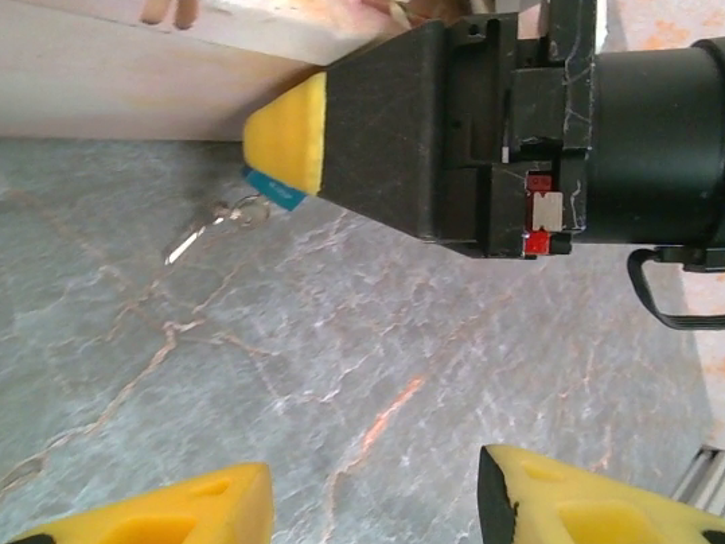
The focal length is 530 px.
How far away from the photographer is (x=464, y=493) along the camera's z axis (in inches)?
11.06

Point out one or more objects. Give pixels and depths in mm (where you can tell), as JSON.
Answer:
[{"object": "pink box", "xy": [105, 81], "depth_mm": 139}, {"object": "key", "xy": [194, 239], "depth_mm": 197}, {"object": "teal padlock", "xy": [275, 185]}, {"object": "tabletop", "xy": [347, 357], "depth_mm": 240}]

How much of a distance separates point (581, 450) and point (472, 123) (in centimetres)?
31.9

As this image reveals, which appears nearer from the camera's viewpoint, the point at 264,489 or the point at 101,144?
the point at 264,489

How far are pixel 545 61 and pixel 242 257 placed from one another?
13.2 centimetres

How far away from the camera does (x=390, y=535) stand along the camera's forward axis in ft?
0.781

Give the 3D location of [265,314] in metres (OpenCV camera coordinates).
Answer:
(-0.039, 0.017, 0.214)

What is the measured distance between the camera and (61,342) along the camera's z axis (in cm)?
16.0

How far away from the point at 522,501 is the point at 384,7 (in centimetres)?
13.9

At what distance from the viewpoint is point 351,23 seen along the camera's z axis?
0.145 metres

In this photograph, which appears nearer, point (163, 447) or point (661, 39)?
point (163, 447)

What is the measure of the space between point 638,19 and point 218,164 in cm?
71.1

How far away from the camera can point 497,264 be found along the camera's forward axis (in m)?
0.346

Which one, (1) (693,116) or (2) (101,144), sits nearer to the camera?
(1) (693,116)

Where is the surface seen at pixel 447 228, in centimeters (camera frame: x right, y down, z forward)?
(2.4, -1.2, 14.7)

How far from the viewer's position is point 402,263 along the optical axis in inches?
10.98

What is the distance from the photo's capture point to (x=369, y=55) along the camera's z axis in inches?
5.86

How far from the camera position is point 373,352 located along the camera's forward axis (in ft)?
0.826
